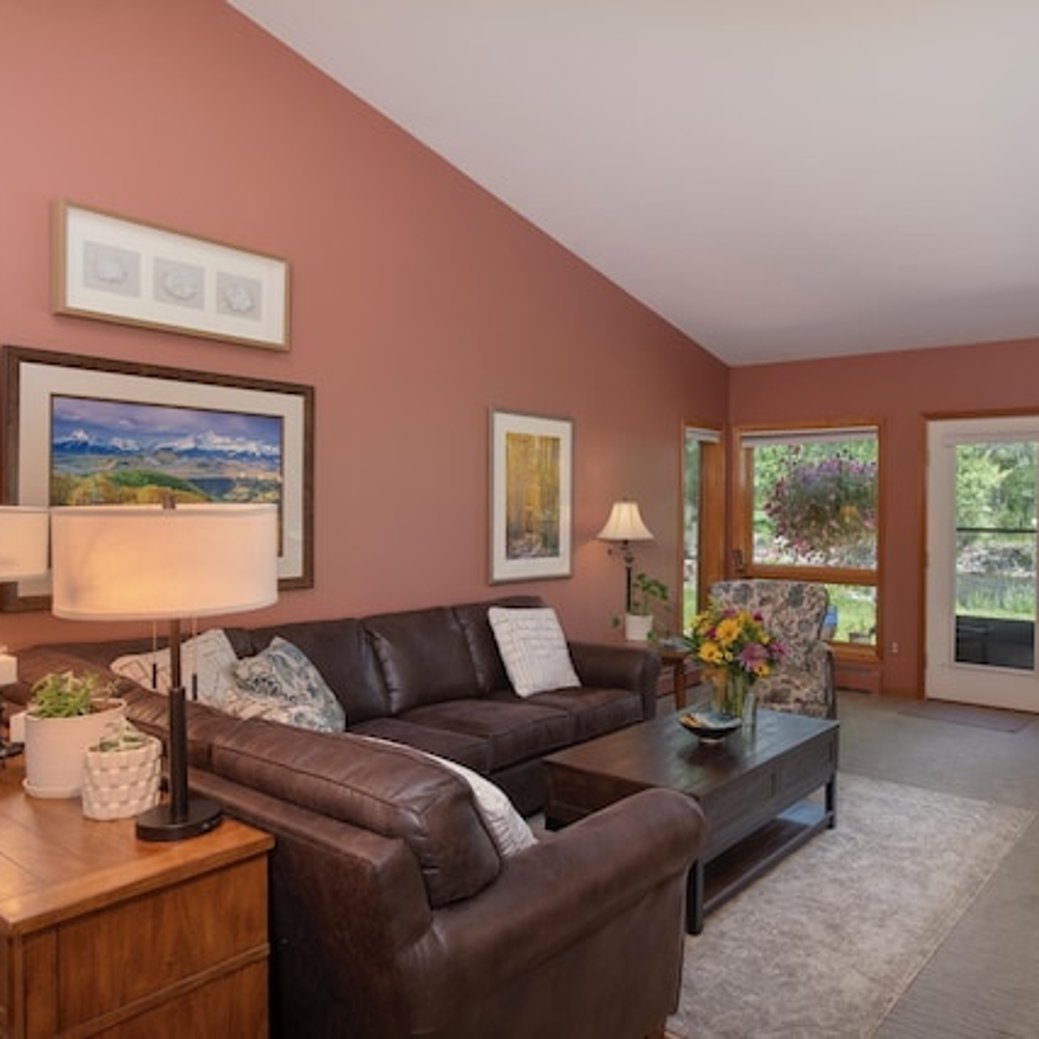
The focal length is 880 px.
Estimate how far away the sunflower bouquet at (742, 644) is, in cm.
353.7
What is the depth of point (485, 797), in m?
1.890
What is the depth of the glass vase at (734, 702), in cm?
363.3
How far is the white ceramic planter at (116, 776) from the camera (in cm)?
176.1
